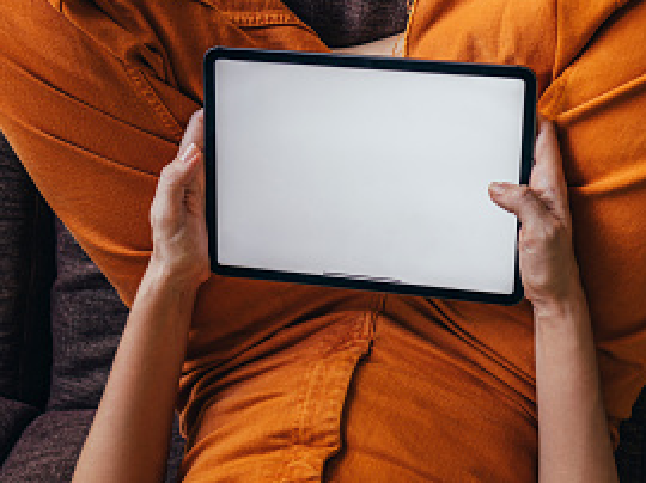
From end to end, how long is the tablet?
0.243 m

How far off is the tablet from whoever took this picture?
0.818 m

